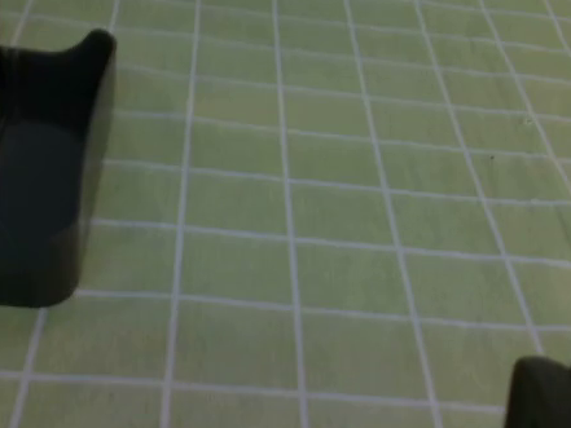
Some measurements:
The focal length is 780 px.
> Does point <237, 51> appear deeper in the image than point <127, 233>? Return a boolean.
true
> Camera-to-point <326, 210> range (centimetres)? Number only.
38.4
> What distance separates point <1, 356> from the camera (centimetres)? Number only.
28.7
> Please report the distance between the lens and point <60, 210>. Report lengths in centimetres. Number only.
34.6
> Which is nearer in depth, point <171, 349> or point <536, 203>?
point <171, 349>
